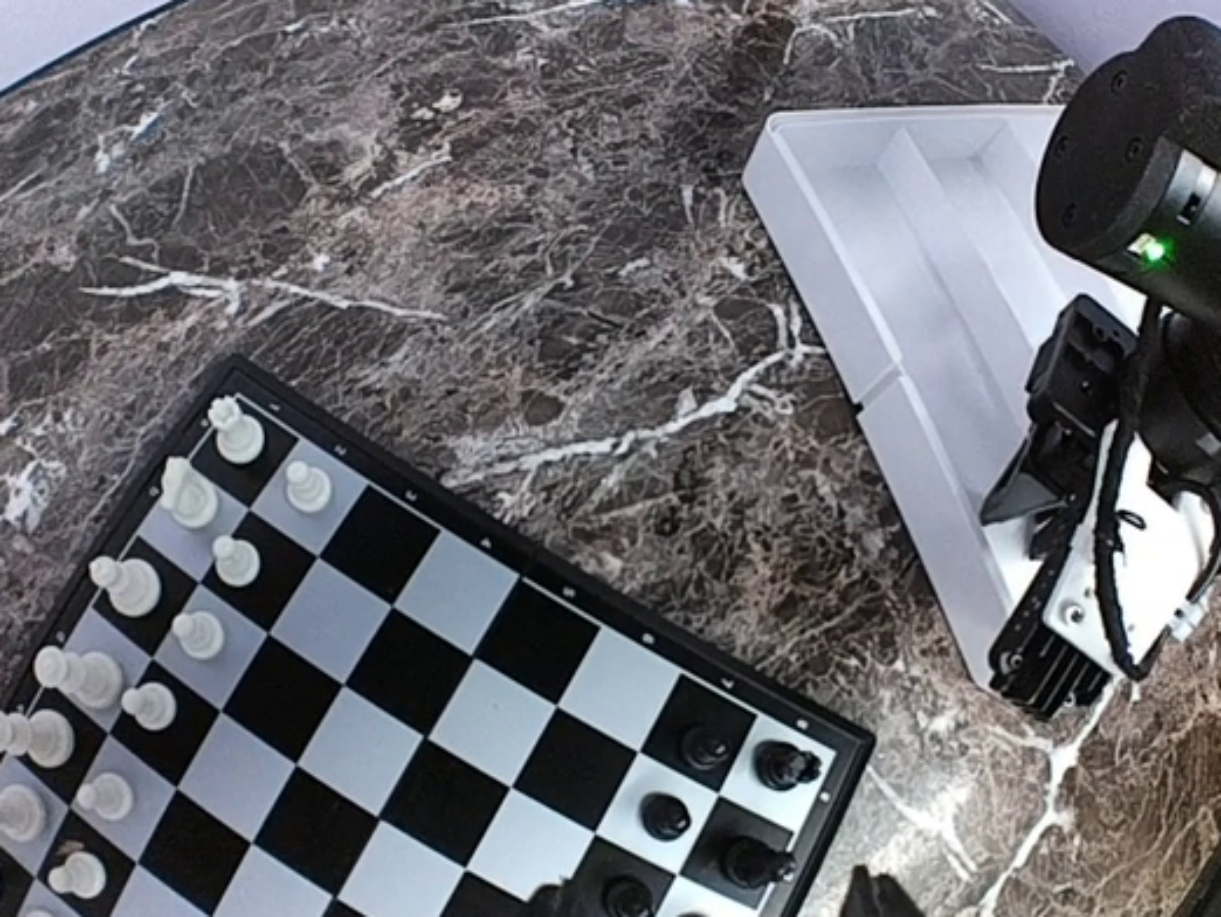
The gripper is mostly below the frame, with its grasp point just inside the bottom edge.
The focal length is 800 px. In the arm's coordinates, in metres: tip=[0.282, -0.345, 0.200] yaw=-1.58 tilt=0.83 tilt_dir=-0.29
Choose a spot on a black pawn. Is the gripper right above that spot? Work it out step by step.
Black pawn: pixel (782, 766)
Where the gripper would land: (568, 835)
Offset right in the picture ≈ 0.069 m
Offset up in the picture ≈ 0.024 m
Picture right, in the arm's axes = (cos(yaw), sin(yaw)) = (cos(-1.58), sin(-1.58)) = (-0.009, -1.000)
Picture up, in the arm's axes = (-sin(yaw), cos(yaw)) = (1.000, -0.009)
Move = offset right * picture right + offset up * picture up = 0.069 * (-0.009, -1.000) + 0.024 * (1.000, -0.009) = (0.023, -0.069) m
Goal = tip + move = (0.282, -0.345) + (0.023, -0.069) = (0.305, -0.414) m
Distance to move = sqrt(0.023^2 + (-0.069)^2) = 0.073 m
Lined up (within 0.02 m)? 0.073 >= 0.02, so no
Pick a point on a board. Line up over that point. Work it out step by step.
Board: pixel (429, 731)
Where the gripper would land: (568, 835)
Offset right in the picture ≈ -0.046 m
Offset up in the picture ≈ 0.034 m
Picture right, in the arm's axes = (cos(yaw), sin(yaw)) = (cos(-1.58), sin(-1.58)) = (-0.009, -1.000)
Picture up, in the arm's axes = (-sin(yaw), cos(yaw)) = (1.000, -0.009)
Move = offset right * picture right + offset up * picture up = -0.046 * (-0.009, -1.000) + 0.034 * (1.000, -0.009) = (0.034, 0.046) m
Goal = tip + move = (0.282, -0.345) + (0.034, 0.046) = (0.316, -0.299) m
Distance to move = sqrt(0.034^2 + 0.046^2) = 0.057 m
Already lined up (within 0.02 m)? 0.057 >= 0.02, so no
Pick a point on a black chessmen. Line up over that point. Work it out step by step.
Black chessmen: pixel (663, 815)
Where the gripper would land: (568, 835)
Offset right in the picture ≈ 0.030 m
Offset up in the picture ≈ 0.008 m
Picture right, in the arm's axes = (cos(yaw), sin(yaw)) = (cos(-1.58), sin(-1.58)) = (-0.009, -1.000)
Picture up, in the arm's axes = (-sin(yaw), cos(yaw)) = (1.000, -0.009)
Move = offset right * picture right + offset up * picture up = 0.030 * (-0.009, -1.000) + 0.008 * (1.000, -0.009) = (0.008, -0.030) m
Goal = tip + move = (0.282, -0.345) + (0.008, -0.030) = (0.290, -0.375) m
Distance to move = sqrt(0.008^2 + (-0.030)^2) = 0.031 m
Already lined up (within 0.02 m)? 0.031 >= 0.02, so no
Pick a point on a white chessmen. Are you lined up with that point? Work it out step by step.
White chessmen: pixel (134, 585)
Where the gripper would land: (568, 835)
Offset right in the picture ≈ -0.152 m
Offset up in the picture ≈ 0.069 m
Picture right, in the arm's axes = (cos(yaw), sin(yaw)) = (cos(-1.58), sin(-1.58)) = (-0.009, -1.000)
Picture up, in the arm's axes = (-sin(yaw), cos(yaw)) = (1.000, -0.009)
Move = offset right * picture right + offset up * picture up = -0.152 * (-0.009, -1.000) + 0.069 * (1.000, -0.009) = (0.070, 0.151) m
Goal = tip + move = (0.282, -0.345) + (0.070, 0.151) = (0.352, -0.194) m
Distance to move = sqrt(0.070^2 + 0.151^2) = 0.166 m
Lined up (within 0.02 m)? 0.166 >= 0.02, so no
